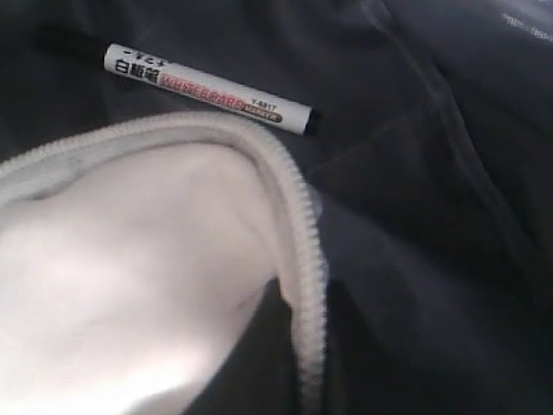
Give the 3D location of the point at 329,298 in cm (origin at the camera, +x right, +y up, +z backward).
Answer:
(0.9, -1.5, -10.8)

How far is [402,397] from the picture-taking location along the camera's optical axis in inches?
3.17

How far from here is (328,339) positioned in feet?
0.31

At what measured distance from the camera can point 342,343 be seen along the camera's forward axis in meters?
0.09

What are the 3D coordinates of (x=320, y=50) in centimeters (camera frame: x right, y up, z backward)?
(1.9, 7.0, -28.1)

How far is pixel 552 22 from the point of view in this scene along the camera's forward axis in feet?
0.54

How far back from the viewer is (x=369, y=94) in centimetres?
27.8

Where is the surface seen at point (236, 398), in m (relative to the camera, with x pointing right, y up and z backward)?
(-0.005, -0.023, -0.081)

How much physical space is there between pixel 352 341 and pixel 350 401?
0.01 metres

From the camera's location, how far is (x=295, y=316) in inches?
4.02

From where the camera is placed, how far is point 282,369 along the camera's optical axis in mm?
87

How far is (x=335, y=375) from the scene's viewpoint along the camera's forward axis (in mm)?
86

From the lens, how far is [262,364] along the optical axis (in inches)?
3.47

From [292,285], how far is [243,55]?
0.20m
